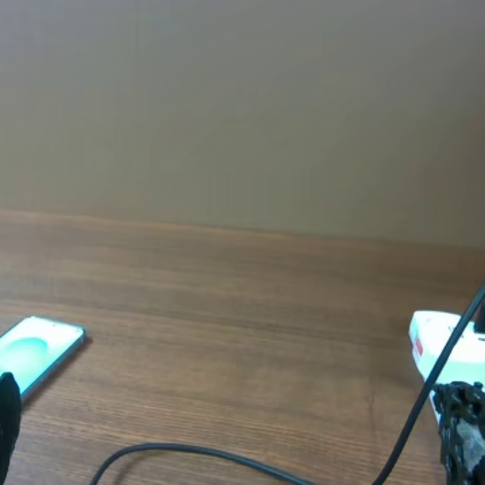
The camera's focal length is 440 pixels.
Query: Looking at this frame, how far are the fingertips from the outlet @ [474, 352]? Use mm. Tell me briefly.
Result: From the end effector fingertips to the outlet @ [474, 352] it is 291 millimeters.
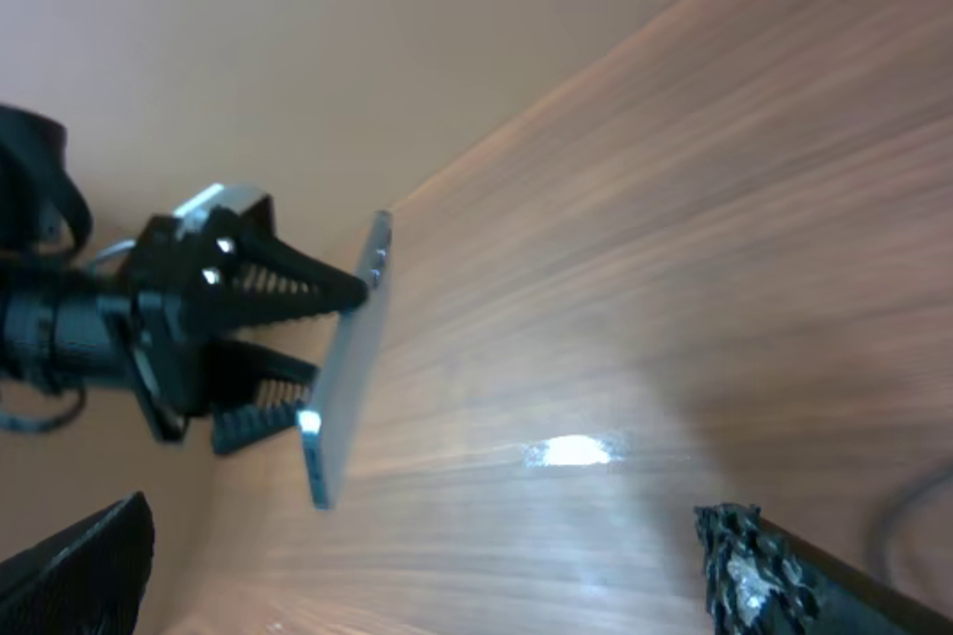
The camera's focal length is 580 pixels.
Query: Looking at this frame, how far are the fingertips from the phone @ [345, 362]? Use mm. Tell me briefly.
Result: From the end effector fingertips to the phone @ [345, 362] it is 155 millimeters.
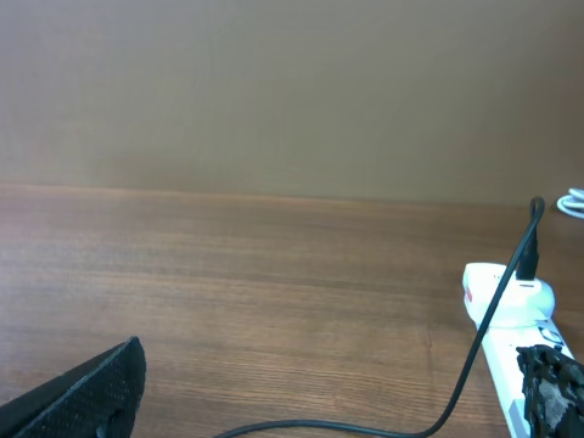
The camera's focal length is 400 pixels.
Query: Looking at this frame, how far are the fingertips from the socket @ [523, 335]? Use mm. Tell me briefly.
Result: From the end effector fingertips to the socket @ [523, 335] it is 282 millimeters.
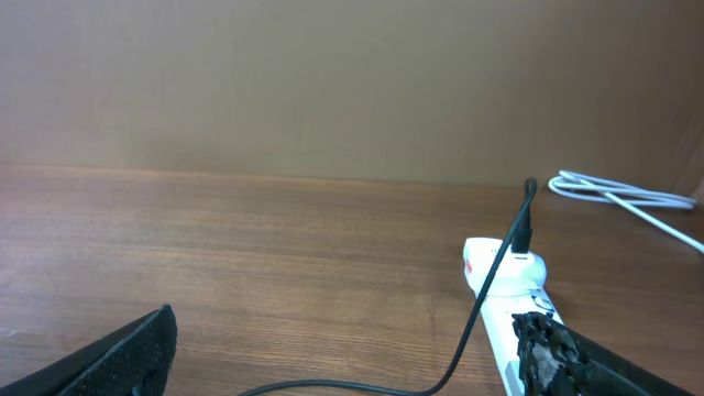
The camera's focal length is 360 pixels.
Query: Looking at this frame, how far are the fingertips from the socket @ [509, 288]? Use mm. Tell me briefly.
Result: From the end effector fingertips to the socket @ [509, 288] it is 279 millimeters.
